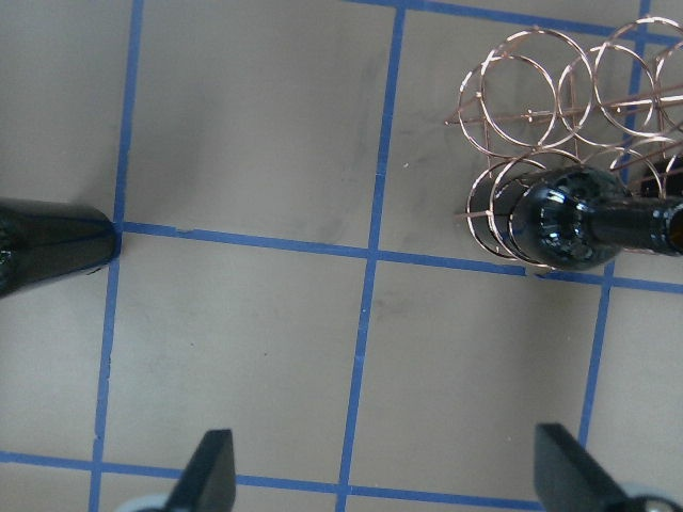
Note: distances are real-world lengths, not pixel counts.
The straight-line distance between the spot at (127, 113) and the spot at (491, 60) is fourteen inches.
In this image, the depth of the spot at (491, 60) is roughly eighteen inches.
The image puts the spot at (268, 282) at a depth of nineteen inches.
